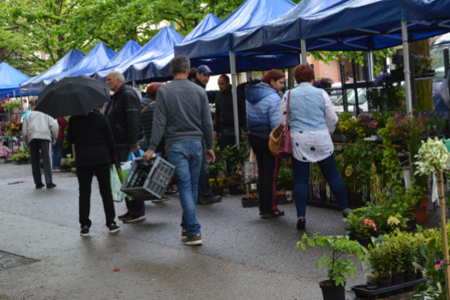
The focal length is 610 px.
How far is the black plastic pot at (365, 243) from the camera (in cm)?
553.5
